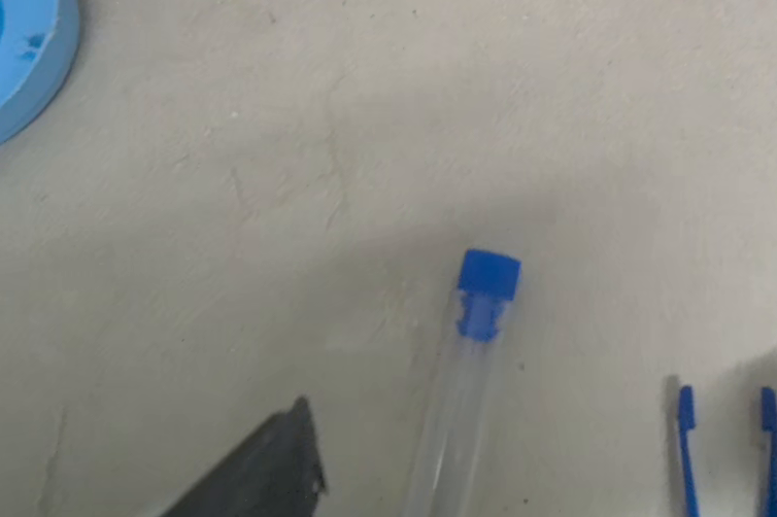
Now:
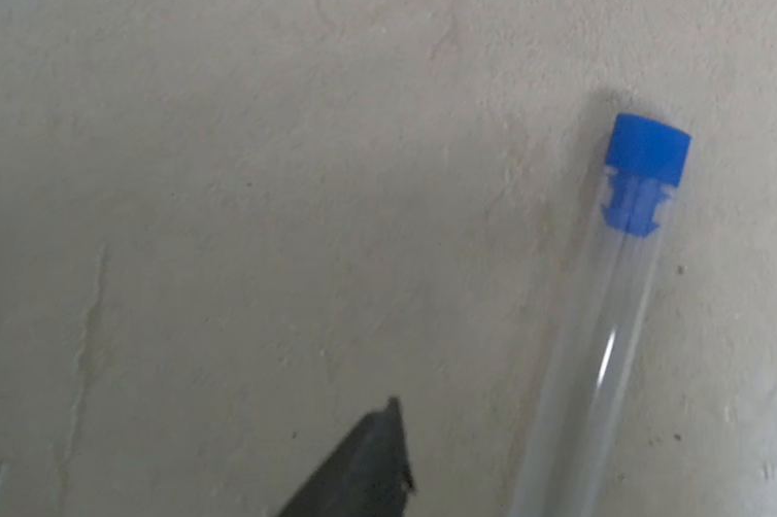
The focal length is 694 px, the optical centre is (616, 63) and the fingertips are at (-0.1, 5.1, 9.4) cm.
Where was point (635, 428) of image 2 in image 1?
[491, 498]
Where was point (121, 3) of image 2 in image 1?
[84, 210]
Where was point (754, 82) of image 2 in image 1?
[571, 217]
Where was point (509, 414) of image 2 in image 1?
[391, 500]
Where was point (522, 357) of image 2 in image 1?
[401, 452]
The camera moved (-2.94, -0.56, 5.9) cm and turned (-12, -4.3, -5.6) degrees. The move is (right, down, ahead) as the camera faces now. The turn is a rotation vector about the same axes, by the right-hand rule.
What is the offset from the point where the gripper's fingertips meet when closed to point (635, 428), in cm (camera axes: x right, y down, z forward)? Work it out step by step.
In image 1: (491, 498)
Lens distortion: small
Without the rotation = (491, 498) rotated by (12, 4.3, 5.6) degrees = (523, 303)
Shift in y = 303 - 428 = -125 px
Pixels from centre = 303 - 63 = 240 px
Depth = (focal length * move down - pixels from centre * move ahead) / shift = (694 * (-0.56) - 240 * 5.9) / (-125) = (-388.64 - 1416) / (-125) = -1804.64 / (-125) = 14.4 cm
Right of the camera ≈ 0.4 cm
Down from the camera ≈ 7.2 cm
From the fingertips = (right, down, depth) - fingertips = (0.4, 7.2, 14.4) - (-0.1, 5.1, 9.4) = (0.5, 2.1, 5.0) cm
Between the fingers? no
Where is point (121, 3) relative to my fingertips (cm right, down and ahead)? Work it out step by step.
In image 1: (84, 210)
Lens distortion: small
Without the rotation = (84, 210) rotated by (12, 4.3, 5.6) degrees = (165, 13)
Shift in x = 165 - 121 = 44 px
Pixels from centre = 165 - 616 = -451 px
Depth = (focal length * move right - pixels from centre * move ahead) / shift = (694 * (-2.94) - (-451) * 5.9) / 44 = (-2040.36 - (-2660.9)) / 44 = 620.54 / 44 = 14.1 cm
Right of the camera = (x - centre x) * depth / focal length = (121 - 616) * 14.1 / 694 = -10.1 cm
Down from the camera = (y - centre y) * depth / focal length = (3 - 63) * 14.1 / 694 = -1.2 cm
From the fingertips = (right, down, depth) - fingertips = (-10.1, -1.2, 14.1) - (-0.1, 5.1, 9.4) = (-10.0, -6.3, 4.7) cm
Between the fingers? no
